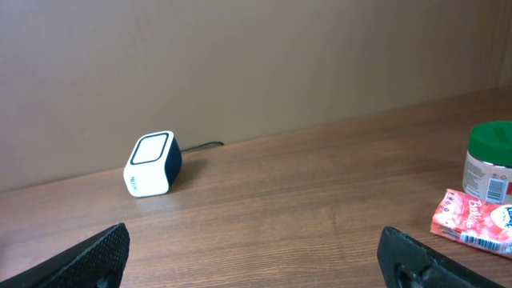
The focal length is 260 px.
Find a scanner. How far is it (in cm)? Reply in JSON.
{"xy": [150, 163], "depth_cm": 49.2}
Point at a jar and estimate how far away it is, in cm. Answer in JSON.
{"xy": [490, 163], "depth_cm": 27.6}
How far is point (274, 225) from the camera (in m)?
0.361
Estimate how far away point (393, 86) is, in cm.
57.7
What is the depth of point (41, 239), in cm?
46.4
